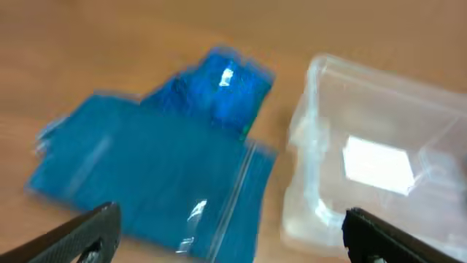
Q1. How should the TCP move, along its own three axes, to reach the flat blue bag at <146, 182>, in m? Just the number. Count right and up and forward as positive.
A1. (-0.114, -0.119, 0.174)

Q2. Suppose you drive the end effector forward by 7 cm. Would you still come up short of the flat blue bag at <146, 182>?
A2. yes

